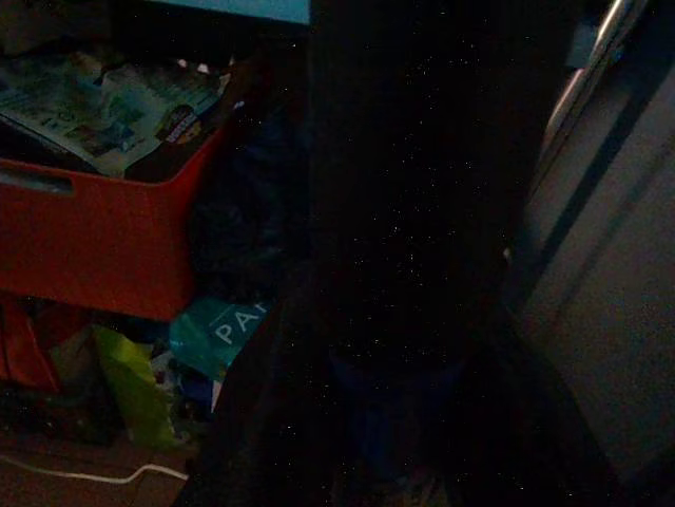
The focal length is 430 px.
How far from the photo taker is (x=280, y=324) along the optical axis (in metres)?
0.07

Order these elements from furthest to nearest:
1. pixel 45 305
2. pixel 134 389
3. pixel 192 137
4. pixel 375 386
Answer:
pixel 134 389, pixel 45 305, pixel 192 137, pixel 375 386

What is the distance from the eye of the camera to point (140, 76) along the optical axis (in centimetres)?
49.8

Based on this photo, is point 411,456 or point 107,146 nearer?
point 411,456

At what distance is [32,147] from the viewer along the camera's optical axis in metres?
0.41

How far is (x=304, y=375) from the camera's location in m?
0.06

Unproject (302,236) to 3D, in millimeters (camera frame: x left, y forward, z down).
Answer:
(39, 474, -16)

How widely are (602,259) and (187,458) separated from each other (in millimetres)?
793

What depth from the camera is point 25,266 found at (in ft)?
1.53

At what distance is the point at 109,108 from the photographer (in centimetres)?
46.6

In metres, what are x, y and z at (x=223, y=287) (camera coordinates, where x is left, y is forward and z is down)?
(0.129, 0.483, 0.042)

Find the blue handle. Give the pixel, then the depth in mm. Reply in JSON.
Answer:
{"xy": [391, 428], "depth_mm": 65}

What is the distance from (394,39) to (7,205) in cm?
47.0

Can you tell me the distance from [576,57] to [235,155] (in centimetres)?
32.0

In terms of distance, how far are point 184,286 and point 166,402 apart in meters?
0.33

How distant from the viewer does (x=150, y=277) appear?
44.5 centimetres

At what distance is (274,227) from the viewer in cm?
44.5

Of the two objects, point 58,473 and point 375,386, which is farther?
point 58,473
